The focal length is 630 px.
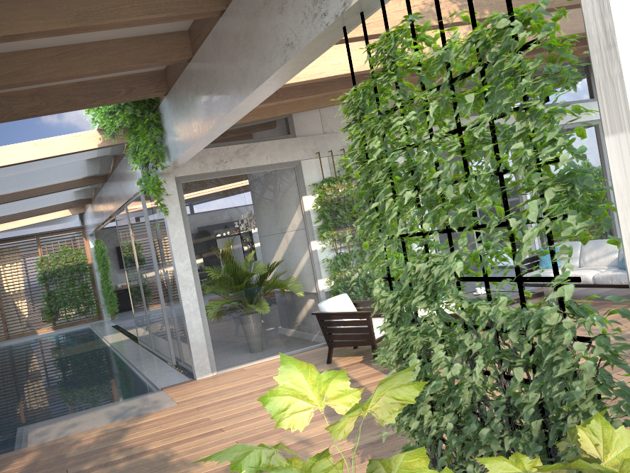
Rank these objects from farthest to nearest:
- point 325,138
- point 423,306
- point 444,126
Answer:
point 325,138 > point 423,306 > point 444,126

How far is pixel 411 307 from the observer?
307cm

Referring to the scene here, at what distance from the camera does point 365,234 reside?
3499mm

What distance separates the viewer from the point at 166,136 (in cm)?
726

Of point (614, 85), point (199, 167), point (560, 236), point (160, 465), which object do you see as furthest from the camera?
point (199, 167)

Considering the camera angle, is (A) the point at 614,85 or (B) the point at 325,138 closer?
(A) the point at 614,85

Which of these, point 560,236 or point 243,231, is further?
point 243,231

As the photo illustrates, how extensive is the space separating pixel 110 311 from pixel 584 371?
59.3ft

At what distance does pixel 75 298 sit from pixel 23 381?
30.3 ft

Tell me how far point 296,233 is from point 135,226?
3319 mm

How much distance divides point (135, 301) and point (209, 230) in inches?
182

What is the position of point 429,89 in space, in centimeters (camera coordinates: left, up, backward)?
(-51, 66, -285)

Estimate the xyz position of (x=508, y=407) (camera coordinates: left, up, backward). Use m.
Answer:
(-0.81, -0.71, -2.64)

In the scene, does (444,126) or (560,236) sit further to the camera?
(444,126)

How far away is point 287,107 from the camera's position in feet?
27.4

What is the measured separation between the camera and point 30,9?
166 inches

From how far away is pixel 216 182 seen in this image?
8.47 m

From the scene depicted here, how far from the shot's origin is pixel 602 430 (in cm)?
134

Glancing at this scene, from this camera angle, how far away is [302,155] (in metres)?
8.94

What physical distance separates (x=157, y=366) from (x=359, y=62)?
5.78 meters

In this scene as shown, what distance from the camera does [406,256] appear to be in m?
3.16

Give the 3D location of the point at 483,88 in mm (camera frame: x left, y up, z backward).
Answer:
(-605, 531, -2282)

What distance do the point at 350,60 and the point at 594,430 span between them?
98.0 inches
